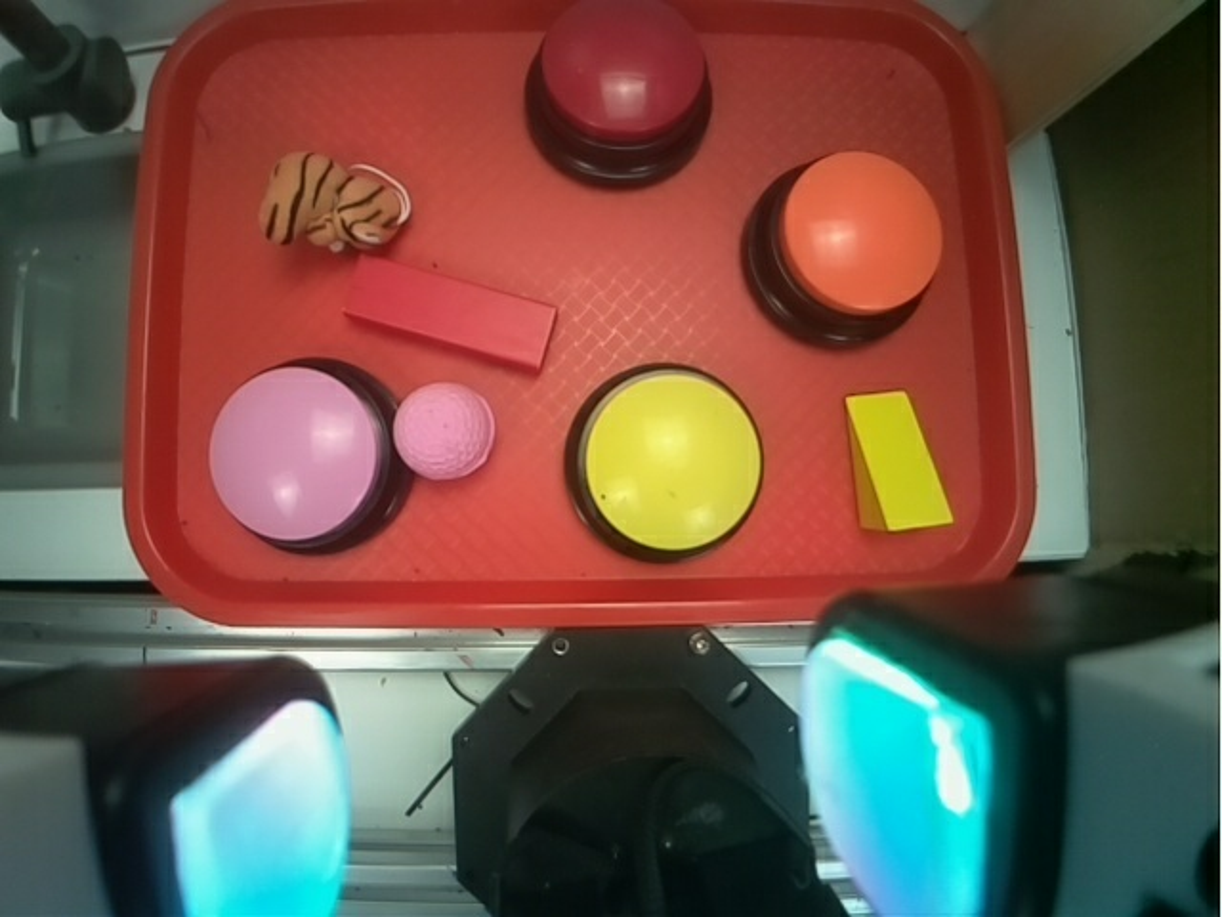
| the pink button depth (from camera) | 0.245 metres |
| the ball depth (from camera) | 0.244 metres |
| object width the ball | 0.040 metres |
